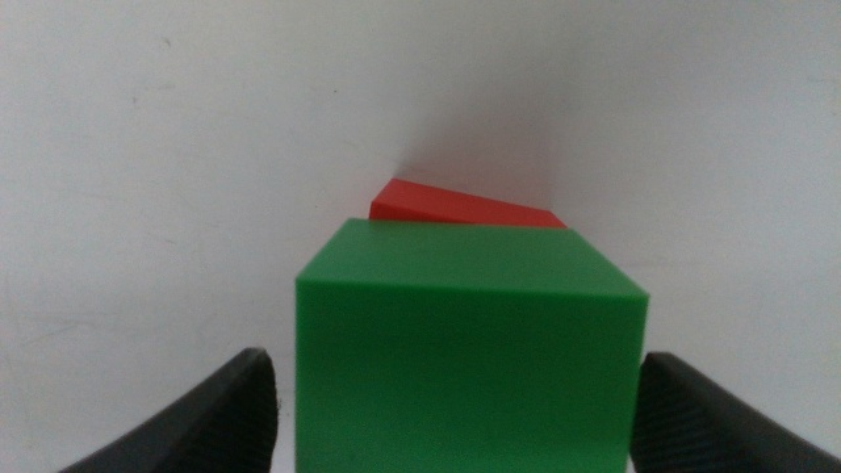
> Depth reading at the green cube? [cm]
About 9.1 cm
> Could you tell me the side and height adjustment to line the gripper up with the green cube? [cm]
Right 0.2 cm, then up 2.8 cm
